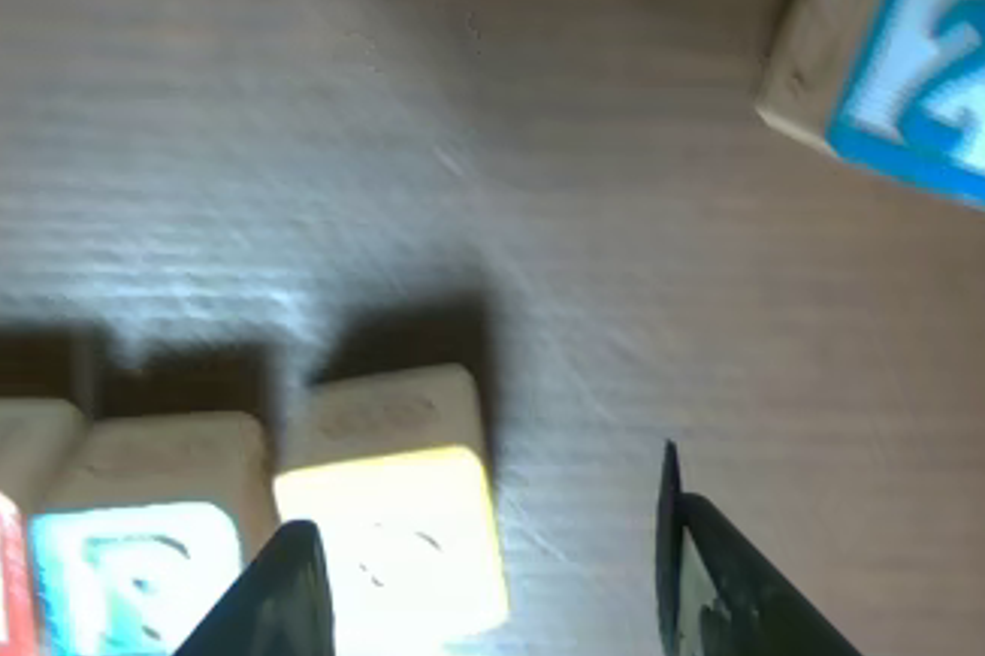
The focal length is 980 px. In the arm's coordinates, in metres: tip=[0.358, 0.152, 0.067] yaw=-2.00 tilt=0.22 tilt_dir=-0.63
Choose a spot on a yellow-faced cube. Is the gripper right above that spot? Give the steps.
Yellow-faced cube: pixel (382, 473)
Spot straight below the gripper: (453, 344)
Gap right in the picture ≈ -0.011 m
Gap up in the picture ≈ -0.009 m
Picture right, in the arm's axes = (cos(yaw), sin(yaw)) = (cos(-2.00), sin(-2.00)) = (-0.416, -0.909)
Picture up, in the arm's axes = (-sin(yaw), cos(yaw)) = (0.909, -0.416)
Move = gap right × picture right + gap up × picture up = -0.011 × (-0.416, -0.909) + (-0.009) × (0.909, -0.416) = (-0.004, 0.014) m
Goal = tip + move = (0.358, 0.152) + (-0.004, 0.014) = (0.354, 0.166) m
Length of the move = √((-0.004)² + 0.014²) = 0.015 m
Lined up (within 0.02 m)? 0.015 < 0.02, so yes
